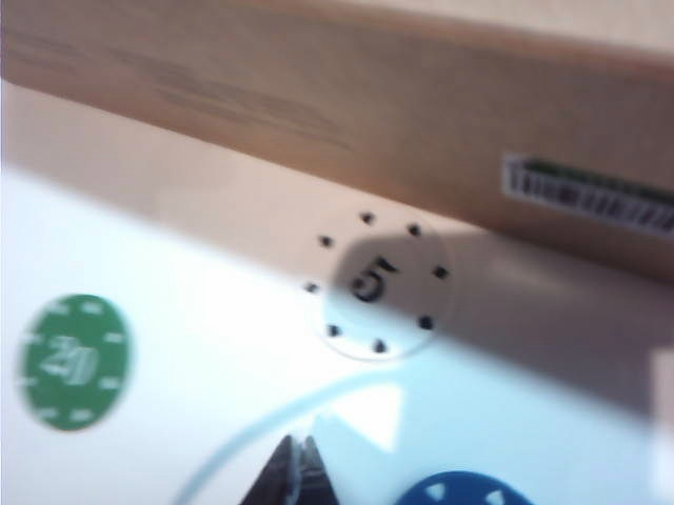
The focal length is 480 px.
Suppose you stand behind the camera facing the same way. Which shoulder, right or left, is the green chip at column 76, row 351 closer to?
left
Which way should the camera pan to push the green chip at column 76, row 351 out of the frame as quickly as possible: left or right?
right
